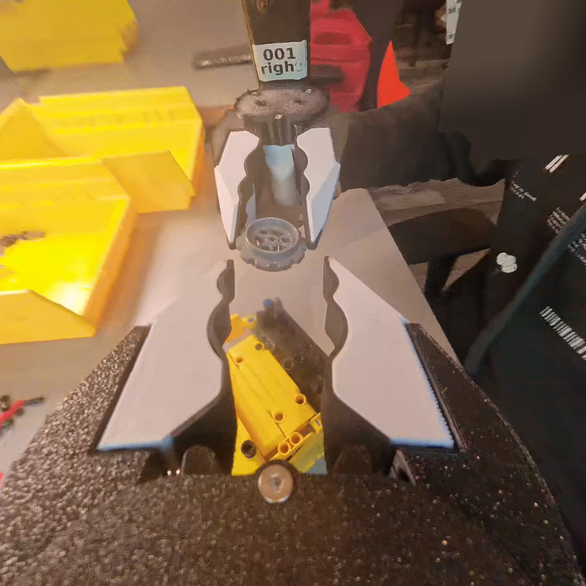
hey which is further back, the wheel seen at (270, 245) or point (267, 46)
Point (267, 46)
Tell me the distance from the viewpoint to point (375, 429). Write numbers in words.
Seven centimetres
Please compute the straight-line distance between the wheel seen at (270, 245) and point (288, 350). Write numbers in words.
Eight centimetres
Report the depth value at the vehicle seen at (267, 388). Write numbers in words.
Nineteen centimetres
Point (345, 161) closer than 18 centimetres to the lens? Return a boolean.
False
